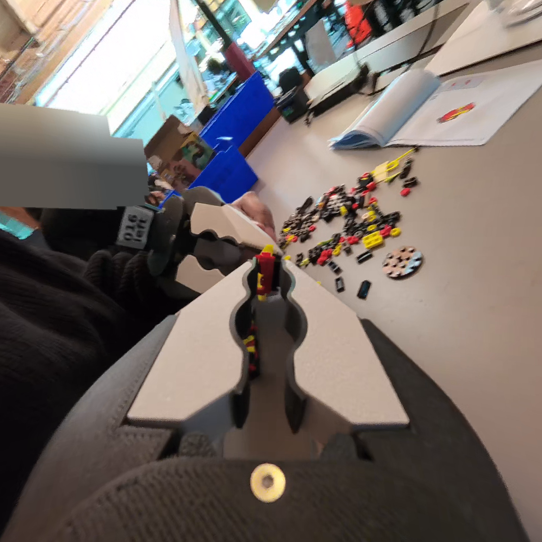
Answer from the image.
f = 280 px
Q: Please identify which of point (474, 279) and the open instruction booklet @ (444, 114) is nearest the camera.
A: Point (474, 279) is in front.
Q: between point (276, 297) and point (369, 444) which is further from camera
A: Point (276, 297) is deeper.
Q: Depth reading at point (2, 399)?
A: It's about 0.188 m away.
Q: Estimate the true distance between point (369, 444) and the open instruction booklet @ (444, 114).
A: 0.381 m
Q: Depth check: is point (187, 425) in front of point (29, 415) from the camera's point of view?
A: yep
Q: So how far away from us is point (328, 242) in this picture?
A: Its depth is about 0.324 m.
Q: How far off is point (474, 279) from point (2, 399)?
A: roughly 0.331 m
